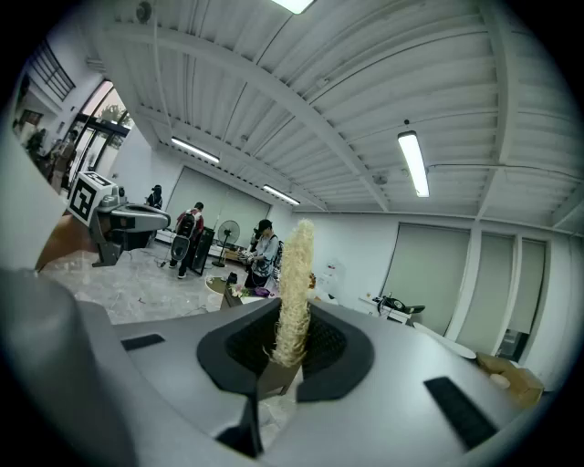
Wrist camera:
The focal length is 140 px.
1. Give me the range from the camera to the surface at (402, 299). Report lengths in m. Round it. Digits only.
2.3
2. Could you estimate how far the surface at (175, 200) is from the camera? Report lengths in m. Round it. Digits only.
3.8
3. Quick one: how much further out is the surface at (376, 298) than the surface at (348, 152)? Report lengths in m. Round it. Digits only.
0.7
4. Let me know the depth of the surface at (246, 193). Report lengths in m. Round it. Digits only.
5.1
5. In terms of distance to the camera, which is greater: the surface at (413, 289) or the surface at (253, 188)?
surface at (253, 188)
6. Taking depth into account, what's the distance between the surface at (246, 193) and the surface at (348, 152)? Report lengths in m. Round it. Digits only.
4.2
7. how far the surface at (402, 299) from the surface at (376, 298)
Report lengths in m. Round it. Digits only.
0.7
